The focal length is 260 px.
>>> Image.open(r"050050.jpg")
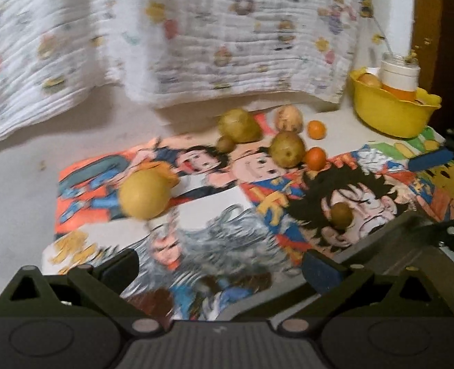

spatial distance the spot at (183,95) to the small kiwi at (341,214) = 0.244 m
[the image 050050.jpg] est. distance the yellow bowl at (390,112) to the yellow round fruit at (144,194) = 0.443 m
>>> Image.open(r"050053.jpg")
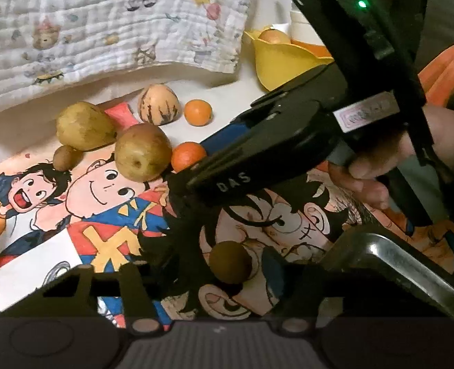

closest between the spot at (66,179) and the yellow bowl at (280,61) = The spot at (66,179)
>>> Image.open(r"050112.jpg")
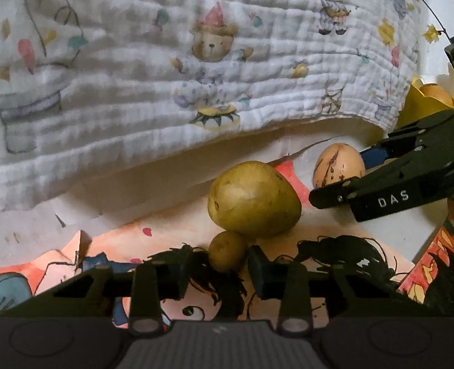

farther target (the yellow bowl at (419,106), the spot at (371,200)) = The yellow bowl at (419,106)
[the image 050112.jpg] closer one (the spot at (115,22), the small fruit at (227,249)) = The spot at (115,22)
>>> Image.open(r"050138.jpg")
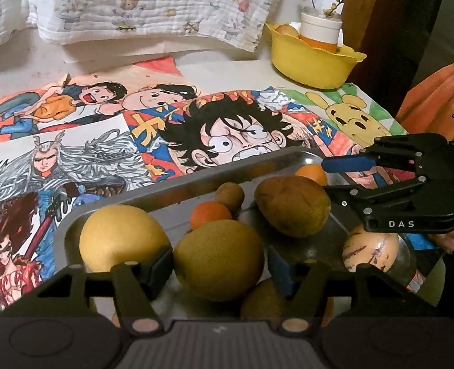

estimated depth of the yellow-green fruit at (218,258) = 0.128 m
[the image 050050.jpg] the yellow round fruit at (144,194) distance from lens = 0.265 m
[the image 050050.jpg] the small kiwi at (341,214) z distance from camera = 0.265 m
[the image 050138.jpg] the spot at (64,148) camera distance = 0.250 m
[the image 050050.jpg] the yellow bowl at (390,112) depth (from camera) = 0.395 m
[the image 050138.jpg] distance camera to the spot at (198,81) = 0.423 m
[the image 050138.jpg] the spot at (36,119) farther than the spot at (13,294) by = 0.149 m
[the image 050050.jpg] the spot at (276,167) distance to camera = 0.366 m
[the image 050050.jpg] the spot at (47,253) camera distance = 0.222 m
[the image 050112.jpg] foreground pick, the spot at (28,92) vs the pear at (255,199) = The spot at (28,92)
